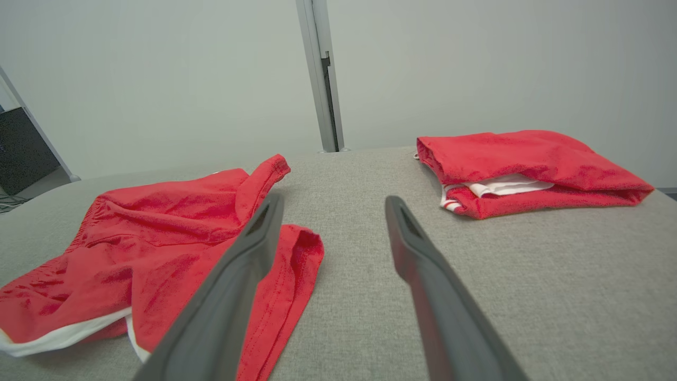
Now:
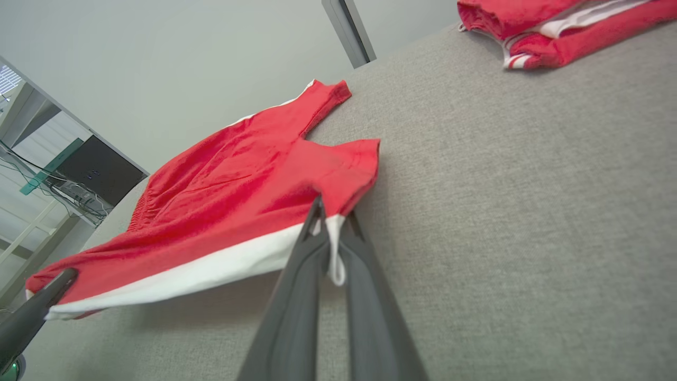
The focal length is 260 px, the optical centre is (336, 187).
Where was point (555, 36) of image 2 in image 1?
[479, 195]
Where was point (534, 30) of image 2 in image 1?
[466, 185]
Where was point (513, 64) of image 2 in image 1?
[447, 206]
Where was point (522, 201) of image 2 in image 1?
hidden
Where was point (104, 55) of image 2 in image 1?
[80, 47]
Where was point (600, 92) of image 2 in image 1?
[500, 249]
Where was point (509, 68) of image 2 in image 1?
[444, 208]
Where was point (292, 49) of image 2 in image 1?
[273, 111]
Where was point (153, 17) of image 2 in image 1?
[149, 36]
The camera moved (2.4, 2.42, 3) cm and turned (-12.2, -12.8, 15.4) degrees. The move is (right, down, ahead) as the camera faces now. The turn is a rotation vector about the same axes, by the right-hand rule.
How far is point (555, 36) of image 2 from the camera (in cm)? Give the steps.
Match in image 1: (479, 195)
Lens distortion: too large to triangulate
Estimated depth ≈ 18.4 cm
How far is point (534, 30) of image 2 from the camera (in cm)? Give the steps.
Match in image 1: (466, 185)
Lens distortion: too large to triangulate
Estimated depth ≈ 19.8 cm
